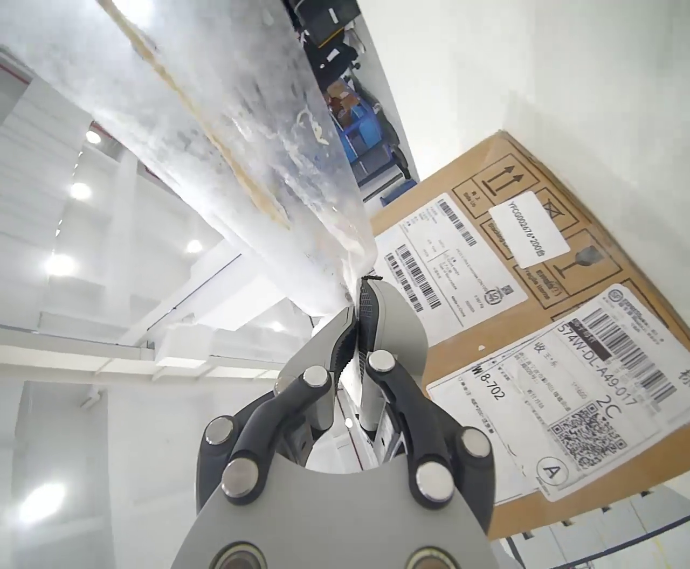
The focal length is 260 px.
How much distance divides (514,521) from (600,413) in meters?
0.074

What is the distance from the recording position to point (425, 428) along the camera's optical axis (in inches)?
2.70

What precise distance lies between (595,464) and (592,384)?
40mm

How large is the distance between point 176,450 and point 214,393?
0.836 meters

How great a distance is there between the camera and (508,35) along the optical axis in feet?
0.449

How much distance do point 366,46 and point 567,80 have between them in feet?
9.957

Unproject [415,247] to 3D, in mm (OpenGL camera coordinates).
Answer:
(59, 31, -203)

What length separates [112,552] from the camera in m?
2.178

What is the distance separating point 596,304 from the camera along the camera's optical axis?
0.468 feet

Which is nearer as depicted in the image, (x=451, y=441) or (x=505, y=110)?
(x=451, y=441)

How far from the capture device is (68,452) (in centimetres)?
240.3

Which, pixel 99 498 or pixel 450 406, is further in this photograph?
pixel 99 498

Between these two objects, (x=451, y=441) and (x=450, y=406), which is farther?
(x=450, y=406)

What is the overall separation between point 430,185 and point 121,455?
3892 mm

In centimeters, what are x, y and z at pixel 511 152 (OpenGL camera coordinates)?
(12.7, 10.2, -18.6)

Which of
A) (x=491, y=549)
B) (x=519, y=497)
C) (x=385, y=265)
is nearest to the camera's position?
(x=491, y=549)

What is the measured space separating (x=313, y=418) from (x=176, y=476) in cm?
397.2

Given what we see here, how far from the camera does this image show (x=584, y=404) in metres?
0.135

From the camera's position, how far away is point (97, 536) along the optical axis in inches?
85.62

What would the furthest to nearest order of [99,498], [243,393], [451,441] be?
[243,393], [99,498], [451,441]

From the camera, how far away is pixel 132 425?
2924 millimetres

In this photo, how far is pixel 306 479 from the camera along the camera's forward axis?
0.198ft

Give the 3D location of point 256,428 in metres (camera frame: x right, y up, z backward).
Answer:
(-0.021, -0.036, -0.068)
